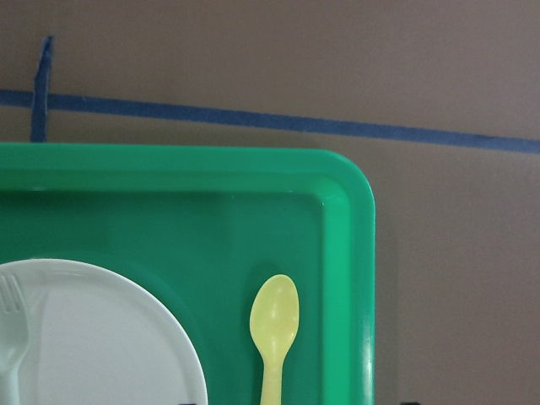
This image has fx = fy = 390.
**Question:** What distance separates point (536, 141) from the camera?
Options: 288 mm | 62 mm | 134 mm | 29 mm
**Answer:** 288 mm

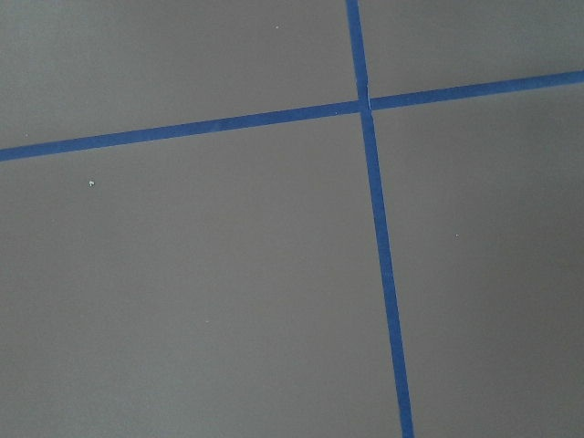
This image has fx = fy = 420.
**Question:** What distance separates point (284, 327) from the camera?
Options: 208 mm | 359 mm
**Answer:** 359 mm

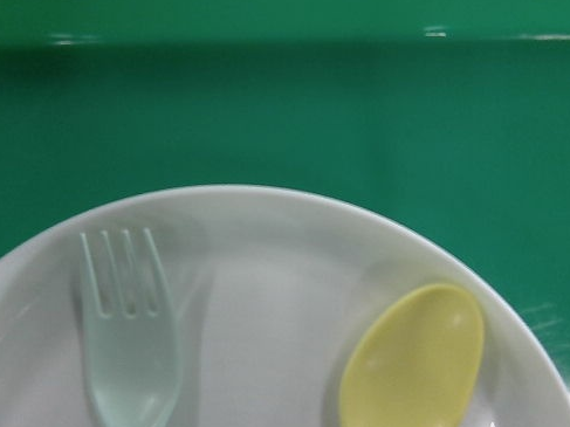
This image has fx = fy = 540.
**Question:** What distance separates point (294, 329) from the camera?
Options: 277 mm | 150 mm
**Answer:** 150 mm

